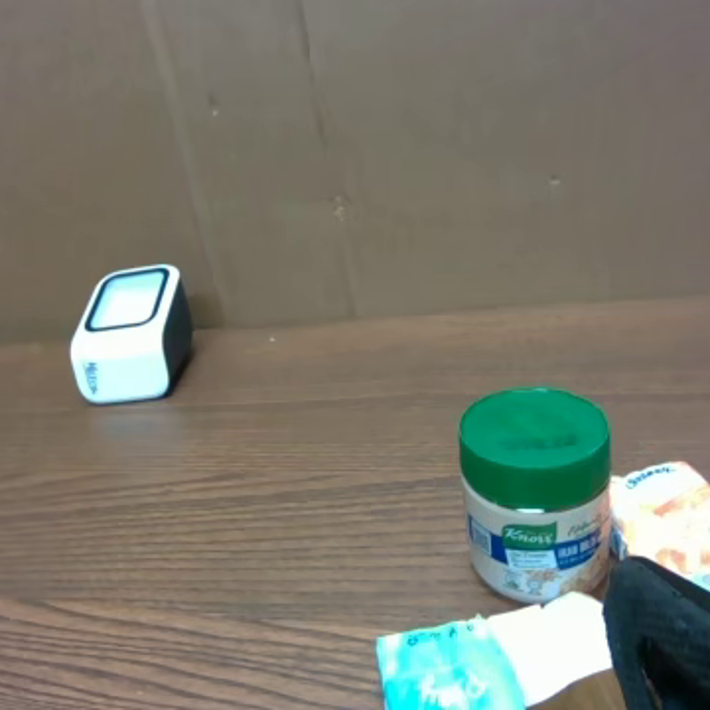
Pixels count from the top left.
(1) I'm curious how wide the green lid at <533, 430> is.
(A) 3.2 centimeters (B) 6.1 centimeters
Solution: B
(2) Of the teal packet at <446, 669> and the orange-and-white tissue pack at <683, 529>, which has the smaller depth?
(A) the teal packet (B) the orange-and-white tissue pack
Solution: A
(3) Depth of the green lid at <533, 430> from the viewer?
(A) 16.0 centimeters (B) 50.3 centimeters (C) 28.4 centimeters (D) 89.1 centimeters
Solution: C
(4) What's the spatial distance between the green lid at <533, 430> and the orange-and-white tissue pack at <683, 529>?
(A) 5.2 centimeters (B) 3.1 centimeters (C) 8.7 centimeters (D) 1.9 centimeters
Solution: C
